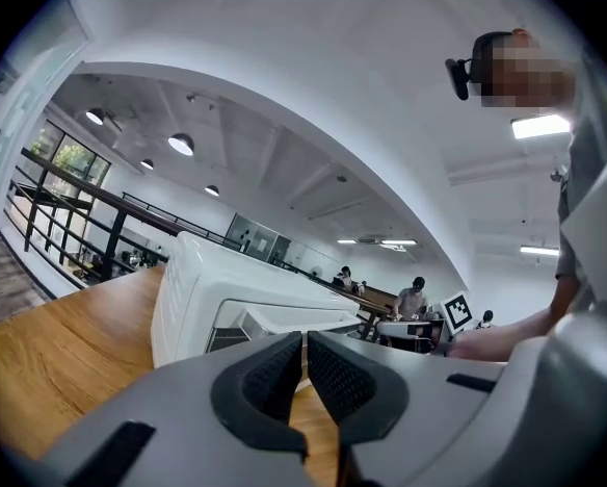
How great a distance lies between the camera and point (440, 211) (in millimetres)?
2120

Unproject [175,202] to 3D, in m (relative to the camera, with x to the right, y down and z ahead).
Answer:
(-4.420, -1.484, 4.474)

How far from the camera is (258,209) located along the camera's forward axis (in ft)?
18.05

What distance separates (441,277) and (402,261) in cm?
144.9

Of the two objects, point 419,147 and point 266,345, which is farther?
point 419,147

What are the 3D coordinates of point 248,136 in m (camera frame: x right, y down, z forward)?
(-1.313, -2.621, 3.345)

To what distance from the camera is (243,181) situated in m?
5.33

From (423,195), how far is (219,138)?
471.1 cm

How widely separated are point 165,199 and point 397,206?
6.48 meters

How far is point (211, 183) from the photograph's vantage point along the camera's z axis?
490.9cm

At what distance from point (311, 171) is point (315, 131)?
105.94 inches

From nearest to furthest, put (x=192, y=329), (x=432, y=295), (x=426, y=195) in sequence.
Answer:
(x=192, y=329), (x=426, y=195), (x=432, y=295)

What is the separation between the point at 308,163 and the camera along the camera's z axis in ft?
11.77

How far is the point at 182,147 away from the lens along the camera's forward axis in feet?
7.05

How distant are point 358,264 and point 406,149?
179.19 inches

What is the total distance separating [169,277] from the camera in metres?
0.21

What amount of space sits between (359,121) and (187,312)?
201.3 centimetres

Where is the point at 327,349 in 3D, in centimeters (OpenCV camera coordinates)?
(1.4, 6.1, 7.9)

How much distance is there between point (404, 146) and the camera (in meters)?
1.71

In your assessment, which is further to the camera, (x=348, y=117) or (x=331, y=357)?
(x=348, y=117)

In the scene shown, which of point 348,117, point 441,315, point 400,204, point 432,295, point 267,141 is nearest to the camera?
point 441,315

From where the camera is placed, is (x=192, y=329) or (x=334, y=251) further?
(x=334, y=251)

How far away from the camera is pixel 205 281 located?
0.382 ft
